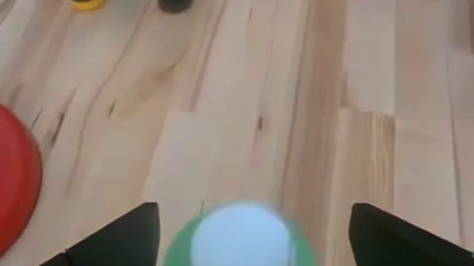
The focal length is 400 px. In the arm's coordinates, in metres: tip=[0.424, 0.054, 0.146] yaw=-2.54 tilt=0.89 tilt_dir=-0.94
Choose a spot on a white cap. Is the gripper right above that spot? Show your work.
White cap: at (241, 239)
Where the gripper would land: (263, 218)
Offset right in the image ≈ -0.006 m
Offset up in the image ≈ -0.008 m
Image right, in the arm's axes = (cos(yaw), sin(yaw)) = (cos(-2.54), sin(-2.54)) = (-0.824, -0.566)
Image up, in the arm's axes = (-sin(yaw), cos(yaw)) = (0.566, -0.824)
Move = offset right * image right + offset up * image up = -0.006 * (-0.824, -0.566) + (-0.008) * (0.566, -0.824) = (0.000, 0.010) m
Target = tip + move = (0.424, 0.054) + (0.000, 0.010) = (0.424, 0.064) m
Distance to move = sqrt(0.000^2 + 0.010^2) = 0.010 m
Lined up (within 0.02 m)? 0.010 < 0.02, so yes
